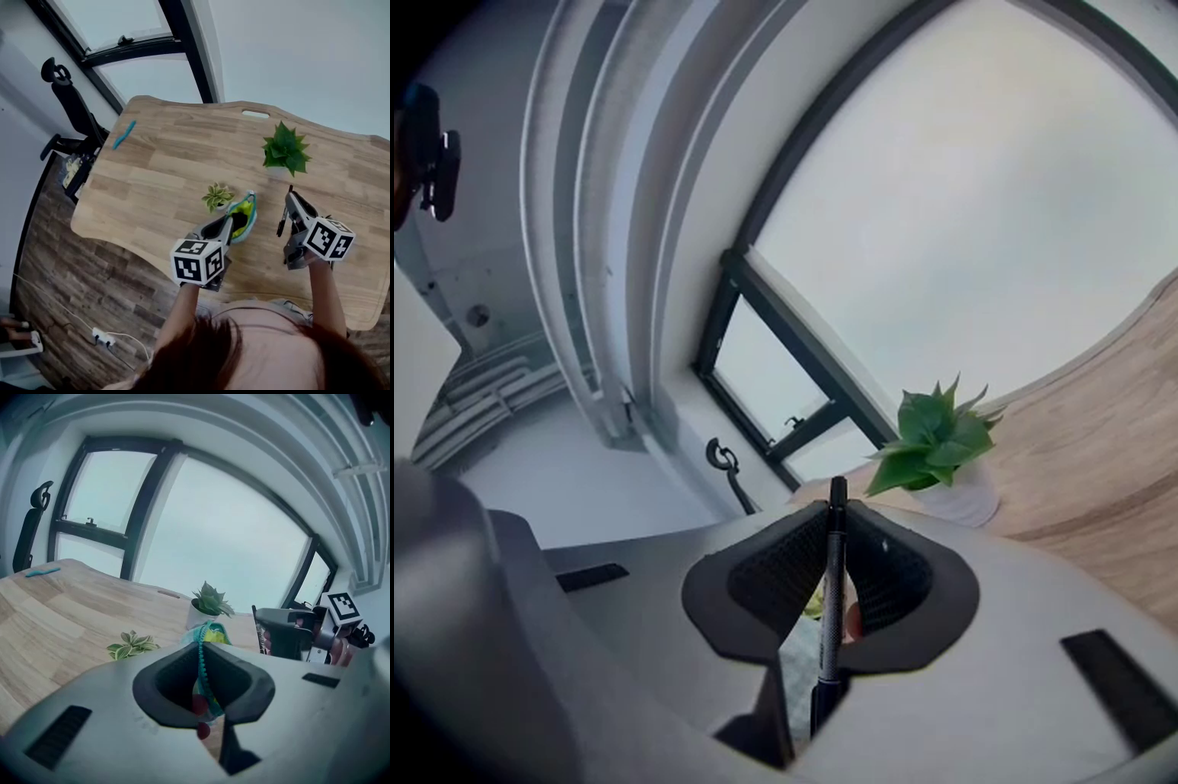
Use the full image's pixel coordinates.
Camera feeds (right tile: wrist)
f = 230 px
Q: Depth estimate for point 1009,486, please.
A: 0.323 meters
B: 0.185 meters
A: B
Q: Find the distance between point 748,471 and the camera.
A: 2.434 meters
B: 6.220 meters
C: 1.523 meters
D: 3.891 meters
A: C
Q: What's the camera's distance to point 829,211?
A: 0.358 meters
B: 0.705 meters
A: B
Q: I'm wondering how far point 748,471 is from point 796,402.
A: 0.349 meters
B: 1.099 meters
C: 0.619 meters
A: C
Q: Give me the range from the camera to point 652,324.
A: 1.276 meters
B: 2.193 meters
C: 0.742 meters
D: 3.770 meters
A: A
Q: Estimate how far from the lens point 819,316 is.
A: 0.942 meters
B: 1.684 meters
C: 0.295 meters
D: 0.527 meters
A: A
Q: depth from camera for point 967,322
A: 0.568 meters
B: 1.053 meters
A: A
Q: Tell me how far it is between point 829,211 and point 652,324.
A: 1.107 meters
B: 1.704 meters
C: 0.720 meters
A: A
